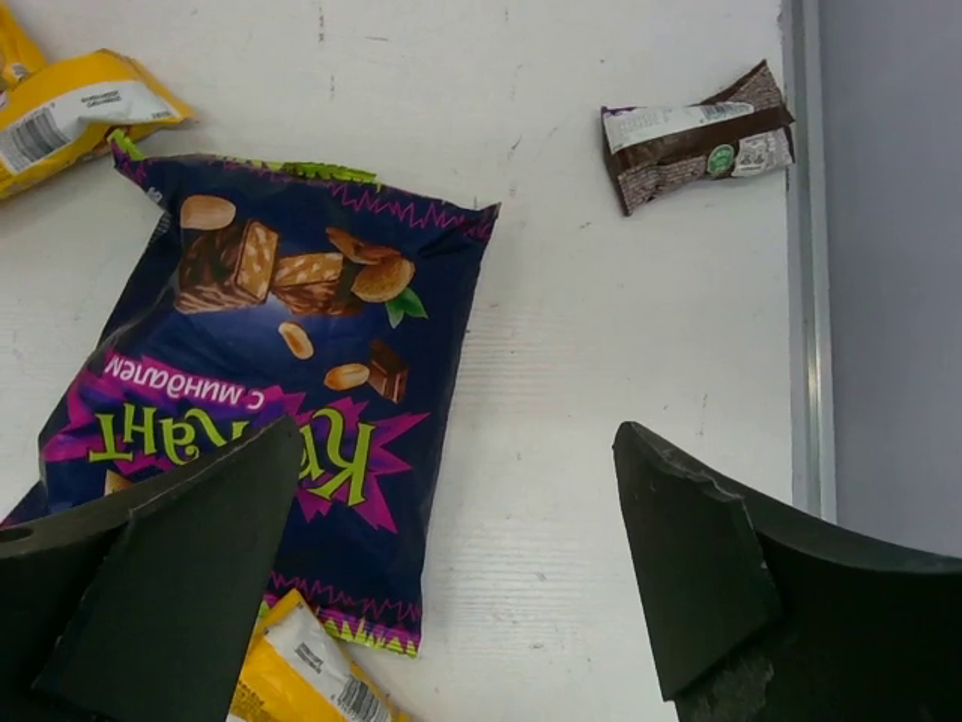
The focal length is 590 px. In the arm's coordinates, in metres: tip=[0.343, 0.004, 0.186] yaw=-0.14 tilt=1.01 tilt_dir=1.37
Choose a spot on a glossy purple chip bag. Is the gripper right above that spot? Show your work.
Glossy purple chip bag: at (298, 289)
Spot straight below the gripper: (439, 437)
Gap right in the image ≈ -0.062 m
Gap up in the image ≈ 0.061 m
Image right, in the arm's axes = (cos(yaw), sin(yaw)) = (cos(-0.14), sin(-0.14)) = (0.990, -0.140)
Image up, in the arm's axes = (-sin(yaw), cos(yaw)) = (0.140, 0.990)
Move = gap right * image right + gap up * image up = -0.062 * (0.990, -0.140) + 0.061 * (0.140, 0.990) = (-0.053, 0.069) m
New position = tip + move = (0.343, 0.004) + (-0.053, 0.069) = (0.290, 0.073) m
Length of the move = sqrt((-0.053)^2 + 0.069^2) = 0.087 m
Lined up (within 0.02 m)? 0.087 >= 0.02, so no
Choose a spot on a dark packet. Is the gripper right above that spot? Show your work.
Dark packet: at (737, 134)
Spot straight below the gripper: (439, 437)
Gap right in the image ≈ 0.160 m
Gap up in the image ≈ 0.165 m
Image right, in the arm's axes = (cos(yaw), sin(yaw)) = (cos(-0.14), sin(-0.14)) = (0.990, -0.140)
Image up, in the arm's axes = (-sin(yaw), cos(yaw)) = (0.140, 0.990)
Move = gap right * image right + gap up * image up = 0.160 * (0.990, -0.140) + 0.165 * (0.140, 0.990) = (0.182, 0.141) m
New position = tip + move = (0.343, 0.004) + (0.182, 0.141) = (0.525, 0.145) m
Length of the move = sqrt(0.182^2 + 0.141^2) = 0.230 m
Lined up (within 0.02 m)? 0.230 >= 0.02, so no
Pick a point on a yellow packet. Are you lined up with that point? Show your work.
Yellow packet: at (57, 116)
Spot straight below the gripper: (439, 437)
Gap right in the image ≈ -0.179 m
Gap up in the image ≈ 0.145 m
Image right, in the arm's axes = (cos(yaw), sin(yaw)) = (cos(-0.14), sin(-0.14)) = (0.990, -0.140)
Image up, in the arm's axes = (-sin(yaw), cos(yaw)) = (0.140, 0.990)
Move = gap right * image right + gap up * image up = -0.179 * (0.990, -0.140) + 0.145 * (0.140, 0.990) = (-0.157, 0.169) m
New position = tip + move = (0.343, 0.004) + (-0.157, 0.169) = (0.186, 0.173) m
Length of the move = sqrt((-0.157)^2 + 0.169^2) = 0.231 m
Lined up (within 0.02 m)? 0.231 >= 0.02, so no
